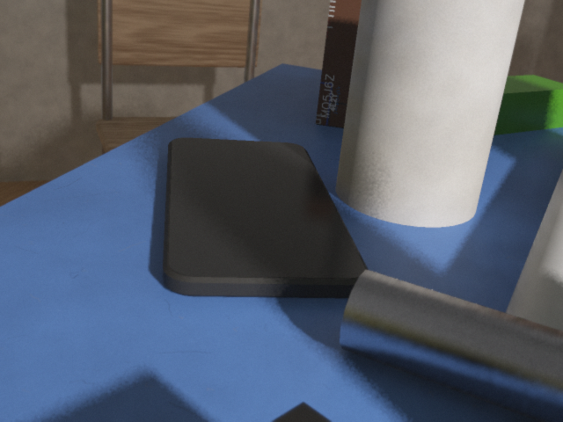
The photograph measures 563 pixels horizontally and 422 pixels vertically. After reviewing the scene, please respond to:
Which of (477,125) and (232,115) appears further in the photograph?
(232,115)

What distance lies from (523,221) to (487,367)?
162 millimetres

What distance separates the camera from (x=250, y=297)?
244 millimetres

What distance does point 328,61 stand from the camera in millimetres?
439

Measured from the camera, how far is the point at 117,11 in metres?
1.669

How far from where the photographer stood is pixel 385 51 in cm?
29.5

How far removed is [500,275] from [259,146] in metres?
0.155

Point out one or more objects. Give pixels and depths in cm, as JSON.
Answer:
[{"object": "phone", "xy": [252, 223], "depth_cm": 28.3}]

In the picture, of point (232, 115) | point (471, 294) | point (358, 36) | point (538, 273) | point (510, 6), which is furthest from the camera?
point (232, 115)

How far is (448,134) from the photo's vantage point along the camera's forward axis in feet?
0.982

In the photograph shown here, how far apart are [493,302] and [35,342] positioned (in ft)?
0.537

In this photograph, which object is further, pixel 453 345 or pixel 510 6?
pixel 510 6

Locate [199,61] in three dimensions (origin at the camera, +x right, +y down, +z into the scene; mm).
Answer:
(-217, -396, 1791)

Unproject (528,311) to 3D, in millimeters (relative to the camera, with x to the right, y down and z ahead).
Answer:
(75, 31, 206)

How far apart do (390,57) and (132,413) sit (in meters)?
0.186

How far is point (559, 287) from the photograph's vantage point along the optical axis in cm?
21.9

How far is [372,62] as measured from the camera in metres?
0.303

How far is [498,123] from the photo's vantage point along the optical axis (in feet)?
1.552
